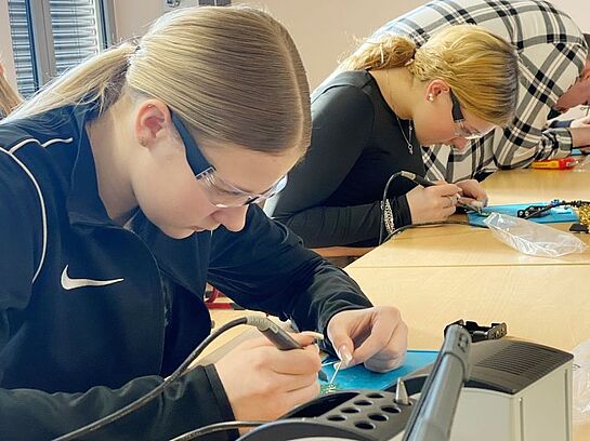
The camera depth at the blue soldering mat at (375, 377) is 1.76 m.
Between the clear plastic bag at (533, 237) and point (500, 311), the one more in the foreground is point (500, 311).
The girl with blonde ponytail at (395, 133) is at a depth of 2.68 m.
In camera coordinates, point (174, 112) has a depth of 1.67 m.
Between the girl with blonde ponytail at (395, 133) and point (500, 311), the distance is 0.76 m.
Point (547, 278) has a depth from the camera of 2.17 m.
